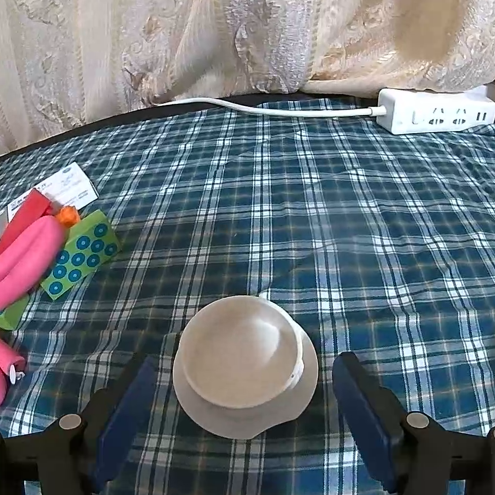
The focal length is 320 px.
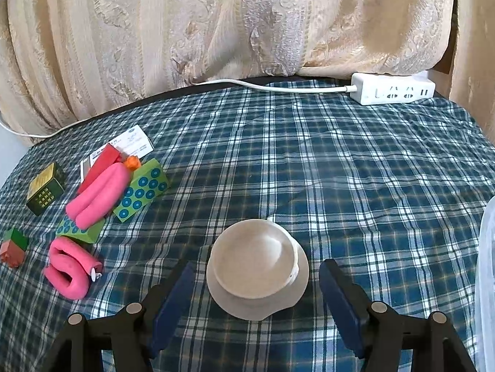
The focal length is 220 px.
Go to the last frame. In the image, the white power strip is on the right.
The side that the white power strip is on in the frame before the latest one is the right.
